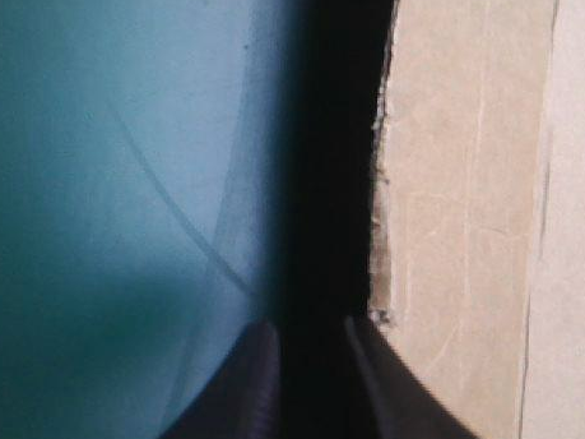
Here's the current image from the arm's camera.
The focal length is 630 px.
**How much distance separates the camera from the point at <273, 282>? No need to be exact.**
About 18 cm from the camera.

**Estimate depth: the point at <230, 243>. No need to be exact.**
About 17 cm from the camera.

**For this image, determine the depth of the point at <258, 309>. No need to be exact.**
Roughly 18 cm.

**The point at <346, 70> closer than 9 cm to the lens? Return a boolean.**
False

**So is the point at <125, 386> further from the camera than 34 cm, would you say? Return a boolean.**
False

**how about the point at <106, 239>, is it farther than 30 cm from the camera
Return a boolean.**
False

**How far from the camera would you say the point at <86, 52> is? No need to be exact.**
That's 16 cm.

